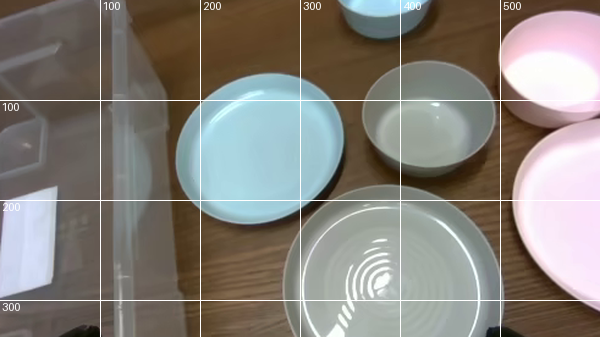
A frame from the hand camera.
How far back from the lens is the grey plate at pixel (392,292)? The depth is 35.7 centimeters.
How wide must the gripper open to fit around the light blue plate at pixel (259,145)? It's about 19.0 centimeters across.
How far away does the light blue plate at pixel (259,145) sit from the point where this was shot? It's about 44.9 centimeters away.
